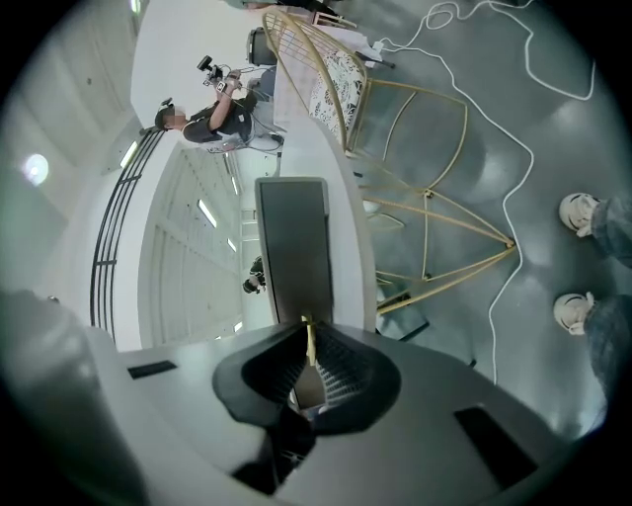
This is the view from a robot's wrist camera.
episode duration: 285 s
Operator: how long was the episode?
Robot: 285 s
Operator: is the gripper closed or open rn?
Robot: looks closed on something thin
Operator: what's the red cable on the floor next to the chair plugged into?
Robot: the cable is white, not red
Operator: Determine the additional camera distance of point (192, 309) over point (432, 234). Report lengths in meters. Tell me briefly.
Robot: By about 1.91 m.
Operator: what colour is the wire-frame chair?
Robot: The chair frame is gold / yellow.
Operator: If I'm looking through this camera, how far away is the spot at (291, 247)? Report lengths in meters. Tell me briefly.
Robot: Roughly 0.10 m from the viewpoint.
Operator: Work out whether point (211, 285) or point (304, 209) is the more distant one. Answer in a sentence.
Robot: My answer is point (211, 285).
